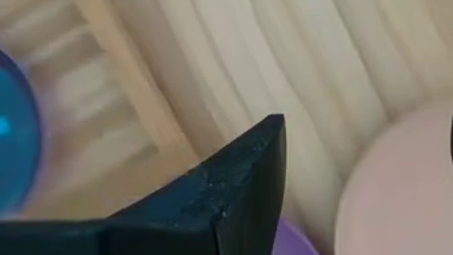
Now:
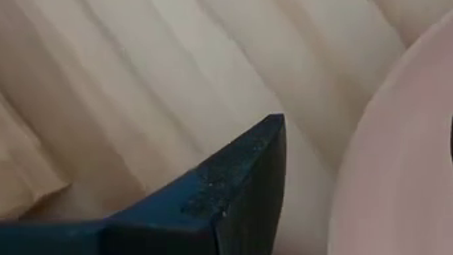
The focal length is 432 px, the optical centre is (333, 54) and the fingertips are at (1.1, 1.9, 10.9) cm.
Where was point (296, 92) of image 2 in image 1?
[323, 121]
